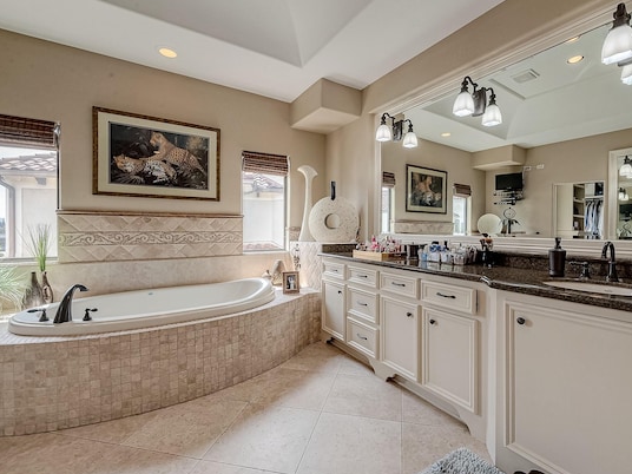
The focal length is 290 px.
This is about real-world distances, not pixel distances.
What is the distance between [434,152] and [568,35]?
111cm

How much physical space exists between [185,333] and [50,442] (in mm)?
798

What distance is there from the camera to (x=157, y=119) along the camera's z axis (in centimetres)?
297

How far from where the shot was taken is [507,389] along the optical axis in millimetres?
1326

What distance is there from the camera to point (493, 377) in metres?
1.39

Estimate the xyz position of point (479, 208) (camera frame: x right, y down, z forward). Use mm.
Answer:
(1261, -223, 2167)

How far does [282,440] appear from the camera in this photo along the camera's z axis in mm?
1643

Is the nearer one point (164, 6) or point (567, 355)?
point (567, 355)

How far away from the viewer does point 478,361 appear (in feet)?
5.01

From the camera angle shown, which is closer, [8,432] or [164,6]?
[8,432]

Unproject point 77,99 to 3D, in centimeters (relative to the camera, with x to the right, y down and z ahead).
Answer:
(-205, -119, 268)

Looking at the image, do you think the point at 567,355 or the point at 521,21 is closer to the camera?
the point at 567,355

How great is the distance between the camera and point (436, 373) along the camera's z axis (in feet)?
5.79

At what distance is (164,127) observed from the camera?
118 inches

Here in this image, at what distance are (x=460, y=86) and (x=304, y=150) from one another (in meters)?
2.00

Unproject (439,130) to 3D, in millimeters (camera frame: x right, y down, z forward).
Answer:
(1080, -930, 2470)

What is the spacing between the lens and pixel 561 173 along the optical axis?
171 centimetres

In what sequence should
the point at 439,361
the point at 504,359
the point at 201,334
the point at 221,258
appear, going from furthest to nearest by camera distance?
the point at 221,258 > the point at 201,334 > the point at 439,361 > the point at 504,359

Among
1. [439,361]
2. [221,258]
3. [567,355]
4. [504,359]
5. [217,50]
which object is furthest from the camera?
[221,258]

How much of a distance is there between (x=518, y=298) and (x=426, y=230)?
1.34m

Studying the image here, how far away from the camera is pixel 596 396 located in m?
1.06

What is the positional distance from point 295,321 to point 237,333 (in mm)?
639

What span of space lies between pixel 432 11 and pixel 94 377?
3211 mm
